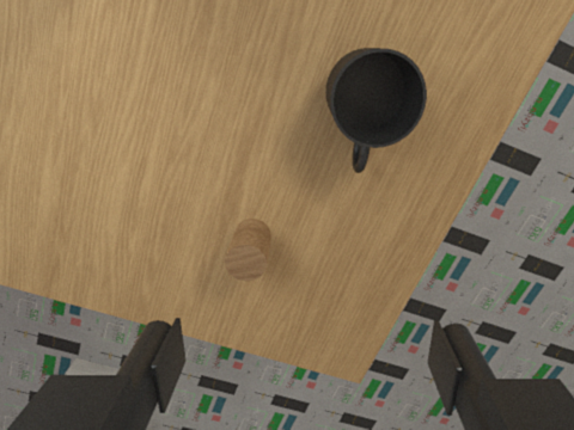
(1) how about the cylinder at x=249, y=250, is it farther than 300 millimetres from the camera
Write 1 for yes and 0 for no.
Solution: 1
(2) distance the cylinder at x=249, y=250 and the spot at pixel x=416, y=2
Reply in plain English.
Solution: The estimated distance from the spot at pixel x=416, y=2 to the cylinder at x=249, y=250 is 319 millimetres.
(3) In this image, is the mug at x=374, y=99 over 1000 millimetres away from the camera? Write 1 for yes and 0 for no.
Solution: 0
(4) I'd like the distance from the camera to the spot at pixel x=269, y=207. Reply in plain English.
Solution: The distance from the camera to the spot at pixel x=269, y=207 is 501 millimetres.
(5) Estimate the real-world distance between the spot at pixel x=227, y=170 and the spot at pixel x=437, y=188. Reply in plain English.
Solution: From the spot at pixel x=227, y=170 to the spot at pixel x=437, y=188 it is 261 millimetres.
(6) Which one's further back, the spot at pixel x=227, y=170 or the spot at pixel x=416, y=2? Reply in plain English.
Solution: Out of the spot at pixel x=227, y=170 and the spot at pixel x=416, y=2, the one further from the camera is the spot at pixel x=227, y=170.
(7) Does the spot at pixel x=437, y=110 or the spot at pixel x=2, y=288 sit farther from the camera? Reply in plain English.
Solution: For the spot at pixel x=437, y=110 versus the spot at pixel x=2, y=288, the deeper object is the spot at pixel x=2, y=288.
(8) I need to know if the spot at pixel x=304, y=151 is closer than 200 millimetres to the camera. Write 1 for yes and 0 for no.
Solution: 0
